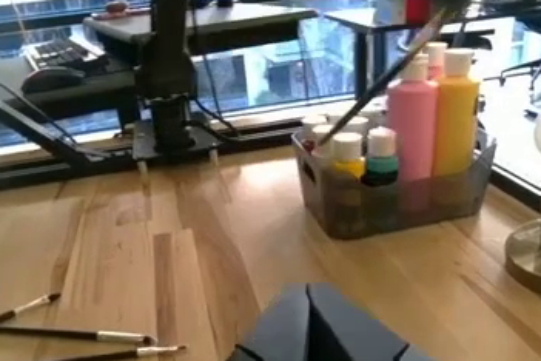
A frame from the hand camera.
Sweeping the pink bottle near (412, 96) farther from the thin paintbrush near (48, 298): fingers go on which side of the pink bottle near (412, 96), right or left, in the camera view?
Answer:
left
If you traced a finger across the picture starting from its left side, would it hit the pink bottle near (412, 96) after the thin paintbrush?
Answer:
yes
